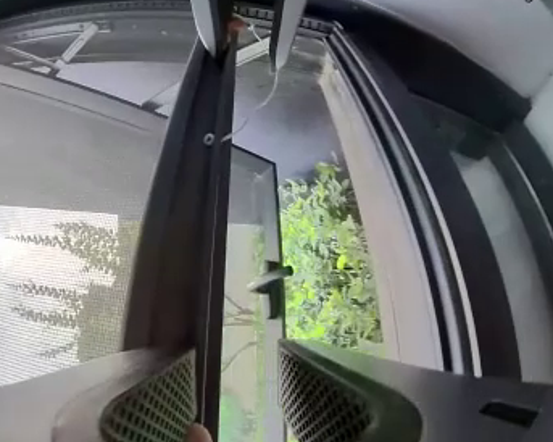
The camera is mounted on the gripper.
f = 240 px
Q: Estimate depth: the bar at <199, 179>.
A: 0.128 m or so.
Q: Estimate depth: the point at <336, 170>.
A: 0.578 m or so.
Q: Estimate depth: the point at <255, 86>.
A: 0.473 m or so.
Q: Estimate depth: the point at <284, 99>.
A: 0.520 m or so.
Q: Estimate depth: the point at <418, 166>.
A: 0.202 m or so.
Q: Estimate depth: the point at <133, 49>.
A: 0.354 m or so.
